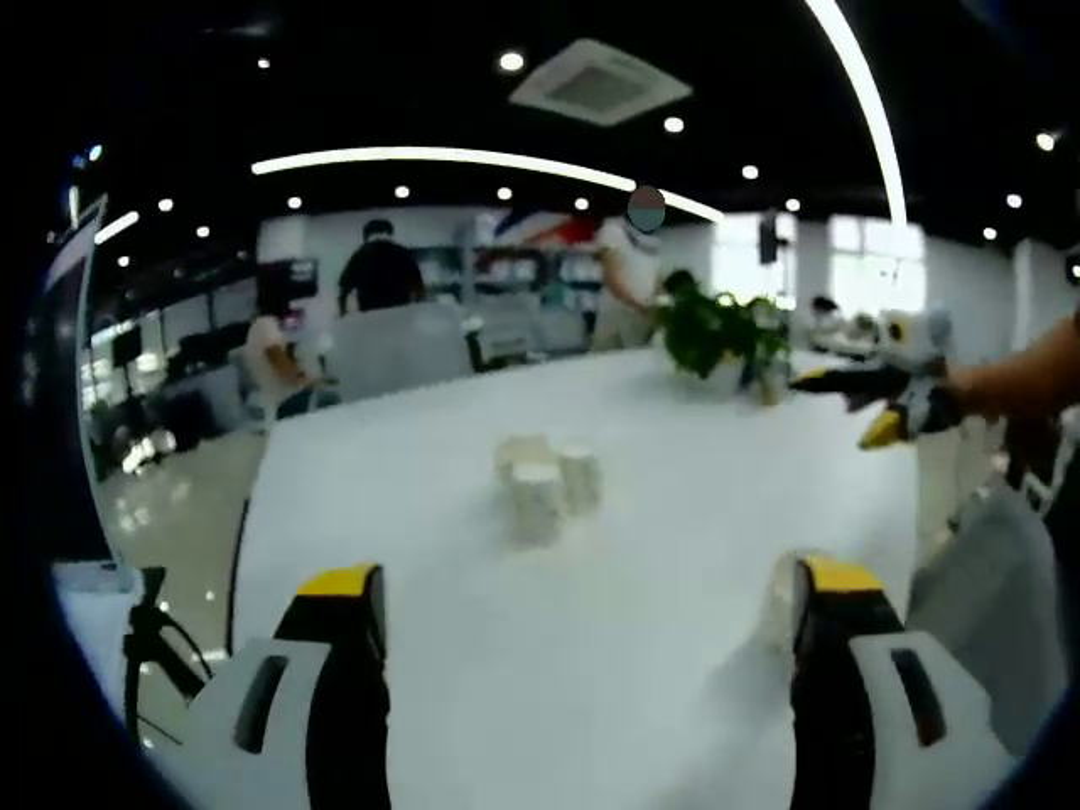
I'm curious how wide the white paper cup seen at column 534, row 481 is.
1: 5.4 cm
2: 11.5 cm
1: 5.4 cm

Along the viewing direction, how far away is the white paper cup seen at column 534, row 481?
1: 65.9 cm
2: 19.8 cm
3: 36.1 cm
4: 120.4 cm
3: 36.1 cm

